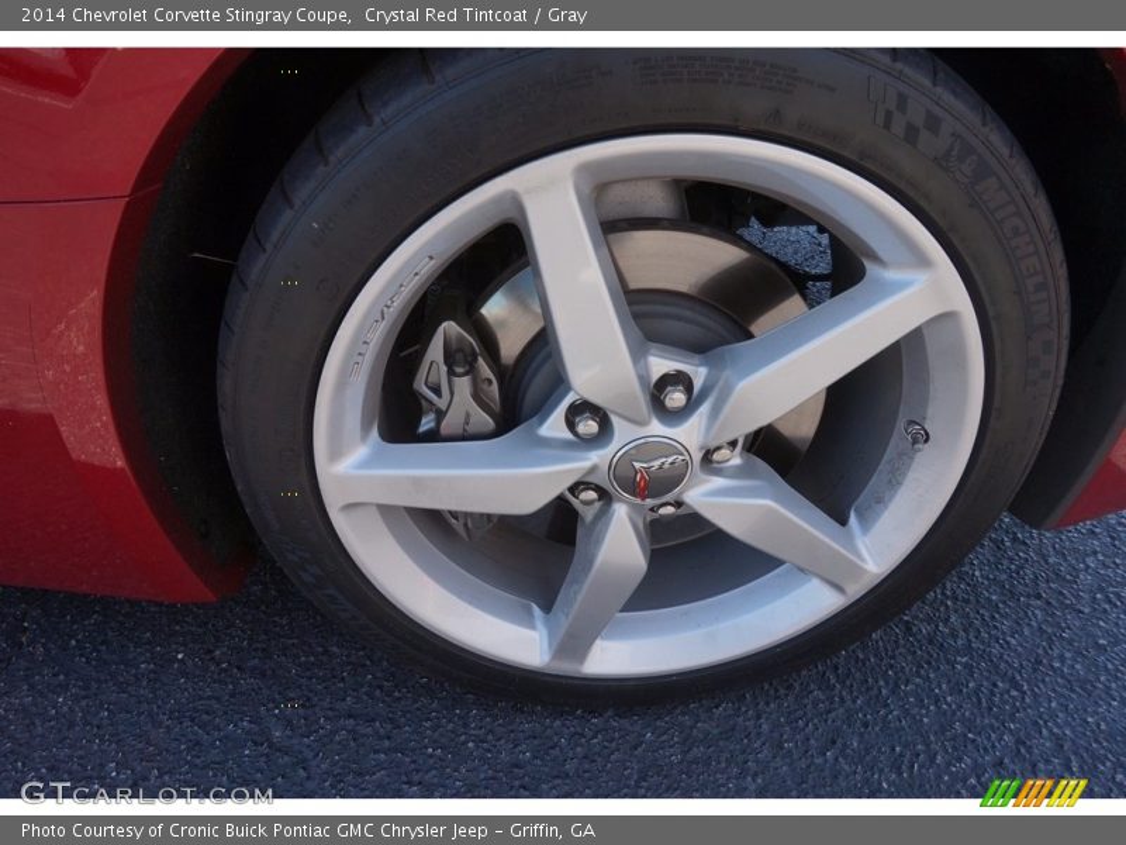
* **estimated depth of the silver wheel spoke at 463,475:** 126 cm
* **estimated width of the silver wheel spoke at 463,475:** 5 cm
* **length of the silver wheel spoke at 463,475:** 21 cm
* **required jaw opening for the wheel center cap at 649,469:** 6 cm
